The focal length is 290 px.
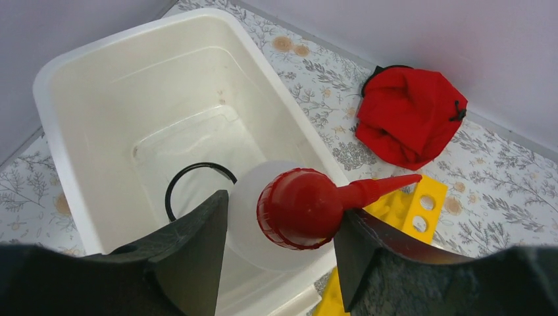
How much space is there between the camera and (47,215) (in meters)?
0.41

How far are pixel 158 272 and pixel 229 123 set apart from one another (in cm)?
43.8

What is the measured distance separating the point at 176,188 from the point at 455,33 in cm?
47.2

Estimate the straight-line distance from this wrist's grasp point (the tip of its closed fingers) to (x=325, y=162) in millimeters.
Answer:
142

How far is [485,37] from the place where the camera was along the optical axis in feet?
1.40

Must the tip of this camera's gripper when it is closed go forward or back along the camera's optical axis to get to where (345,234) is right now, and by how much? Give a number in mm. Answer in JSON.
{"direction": "back", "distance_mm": 40}

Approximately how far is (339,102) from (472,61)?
22.3 cm

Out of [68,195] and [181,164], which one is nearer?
[68,195]

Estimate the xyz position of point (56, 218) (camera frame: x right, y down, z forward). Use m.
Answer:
(-0.329, 0.083, 0.411)

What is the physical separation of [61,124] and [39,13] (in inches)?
10.76

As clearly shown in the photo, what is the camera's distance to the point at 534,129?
20.18 inches

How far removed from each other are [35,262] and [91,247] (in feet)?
0.80

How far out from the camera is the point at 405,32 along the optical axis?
482 millimetres

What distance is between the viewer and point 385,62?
551 millimetres

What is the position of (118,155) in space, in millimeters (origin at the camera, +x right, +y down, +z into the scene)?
(-230, -9, 397)

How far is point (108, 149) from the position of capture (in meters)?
0.37

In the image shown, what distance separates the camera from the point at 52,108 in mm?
281

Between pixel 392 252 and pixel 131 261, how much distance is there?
56 mm

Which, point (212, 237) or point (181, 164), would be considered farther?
point (181, 164)

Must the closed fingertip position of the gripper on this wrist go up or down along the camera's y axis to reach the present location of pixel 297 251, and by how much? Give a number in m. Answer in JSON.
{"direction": "down", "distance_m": 0.028}

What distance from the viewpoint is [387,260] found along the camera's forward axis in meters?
0.07

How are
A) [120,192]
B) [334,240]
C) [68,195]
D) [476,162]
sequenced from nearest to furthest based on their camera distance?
[334,240] → [68,195] → [120,192] → [476,162]

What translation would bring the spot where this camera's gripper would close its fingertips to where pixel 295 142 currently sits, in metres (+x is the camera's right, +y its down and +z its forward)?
(0.017, -0.039, 0.174)

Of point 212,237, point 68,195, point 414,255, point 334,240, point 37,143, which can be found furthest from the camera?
point 37,143

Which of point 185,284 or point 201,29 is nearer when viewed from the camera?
point 185,284

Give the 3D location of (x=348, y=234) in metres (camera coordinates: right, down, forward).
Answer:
(0.025, 0.027, 0.106)

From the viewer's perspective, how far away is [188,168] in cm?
32.2
